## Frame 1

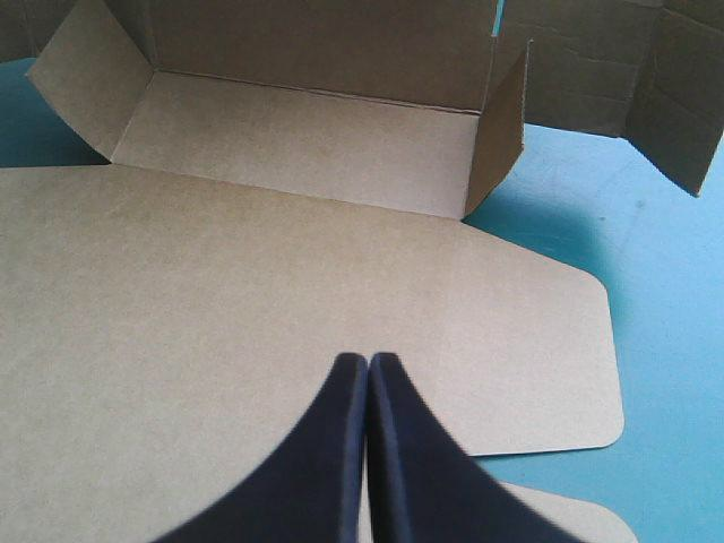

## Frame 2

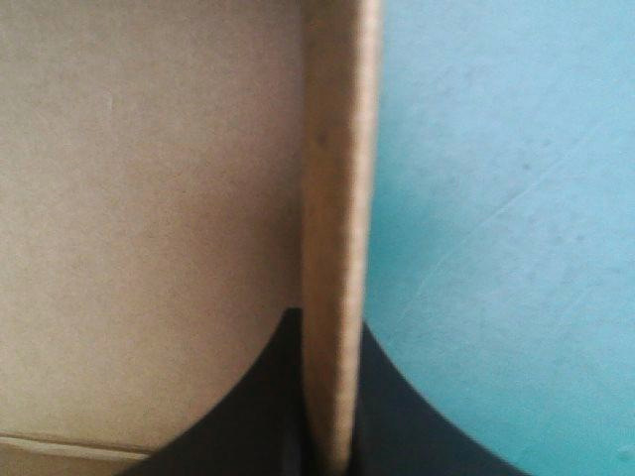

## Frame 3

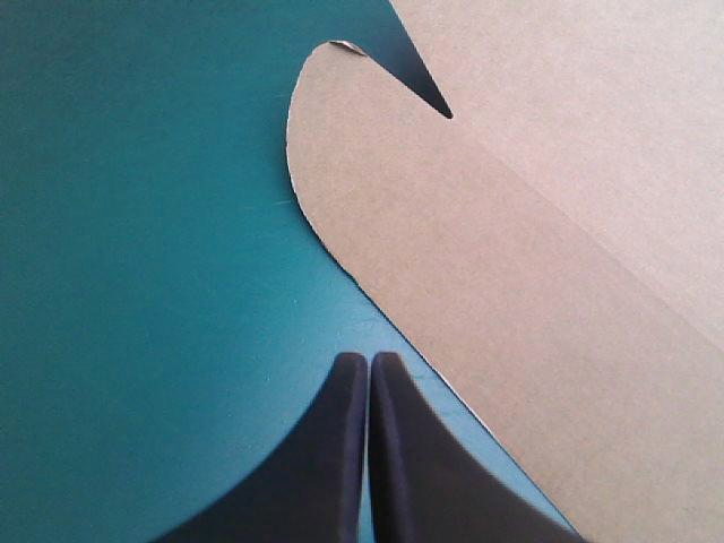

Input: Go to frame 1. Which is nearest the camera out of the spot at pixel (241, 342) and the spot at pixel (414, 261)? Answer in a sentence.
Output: The spot at pixel (241, 342) sits closer.
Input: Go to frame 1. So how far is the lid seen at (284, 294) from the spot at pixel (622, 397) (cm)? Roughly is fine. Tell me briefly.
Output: Just about 20 centimeters.
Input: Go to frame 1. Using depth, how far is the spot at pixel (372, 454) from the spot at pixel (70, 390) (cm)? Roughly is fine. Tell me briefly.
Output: Roughly 25 centimeters in a straight line.
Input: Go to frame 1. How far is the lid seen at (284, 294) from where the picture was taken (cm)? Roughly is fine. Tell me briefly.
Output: Around 35 centimeters.
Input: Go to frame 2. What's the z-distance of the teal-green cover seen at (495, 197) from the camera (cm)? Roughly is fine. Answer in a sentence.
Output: It's roughly 17 centimeters from the lens.
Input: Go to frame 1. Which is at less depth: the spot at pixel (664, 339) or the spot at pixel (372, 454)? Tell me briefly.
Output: Closer: the spot at pixel (372, 454)
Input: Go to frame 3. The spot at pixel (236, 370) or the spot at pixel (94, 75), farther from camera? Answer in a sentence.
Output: It would be the spot at pixel (94, 75).
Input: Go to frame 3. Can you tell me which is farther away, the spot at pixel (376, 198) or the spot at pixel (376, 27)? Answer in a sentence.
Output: The more distant is the spot at pixel (376, 27).
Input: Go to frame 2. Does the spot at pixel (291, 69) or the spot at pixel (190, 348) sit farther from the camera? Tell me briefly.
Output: Probably the spot at pixel (190, 348).
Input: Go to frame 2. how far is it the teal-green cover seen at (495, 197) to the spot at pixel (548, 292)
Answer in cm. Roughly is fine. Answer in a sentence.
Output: It comes to 4 centimeters.
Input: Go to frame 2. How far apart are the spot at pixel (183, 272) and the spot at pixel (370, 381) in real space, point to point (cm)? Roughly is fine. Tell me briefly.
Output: About 11 centimeters, straight-line.
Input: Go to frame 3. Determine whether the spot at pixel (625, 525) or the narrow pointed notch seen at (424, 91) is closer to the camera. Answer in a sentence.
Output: The spot at pixel (625, 525) is nearer the lens.
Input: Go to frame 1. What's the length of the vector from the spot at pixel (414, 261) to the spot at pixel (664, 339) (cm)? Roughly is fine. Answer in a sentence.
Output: I get 16 centimeters.
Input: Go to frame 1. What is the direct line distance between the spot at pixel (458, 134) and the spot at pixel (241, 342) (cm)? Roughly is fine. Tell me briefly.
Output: Approximately 23 centimeters.
